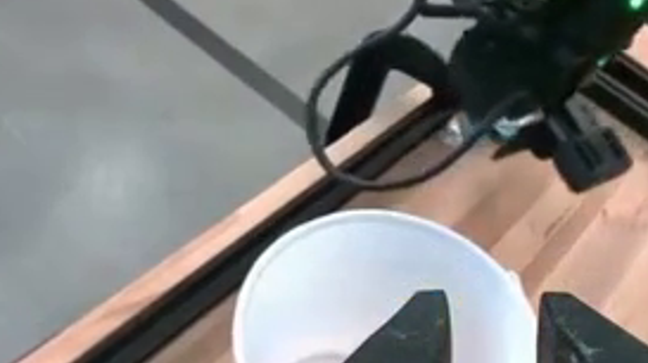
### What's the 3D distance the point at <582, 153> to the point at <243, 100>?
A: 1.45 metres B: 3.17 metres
A: 1.45 metres

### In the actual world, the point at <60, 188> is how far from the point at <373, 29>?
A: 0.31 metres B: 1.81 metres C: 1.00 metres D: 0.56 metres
C: 1.00 metres

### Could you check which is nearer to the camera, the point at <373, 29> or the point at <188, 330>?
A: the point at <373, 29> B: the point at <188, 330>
B: the point at <188, 330>

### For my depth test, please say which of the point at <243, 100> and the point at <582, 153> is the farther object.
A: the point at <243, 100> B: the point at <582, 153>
A: the point at <243, 100>

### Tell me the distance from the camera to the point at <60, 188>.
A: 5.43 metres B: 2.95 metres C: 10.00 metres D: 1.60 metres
D: 1.60 metres

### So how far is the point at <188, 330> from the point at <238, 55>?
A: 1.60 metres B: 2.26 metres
A: 1.60 metres

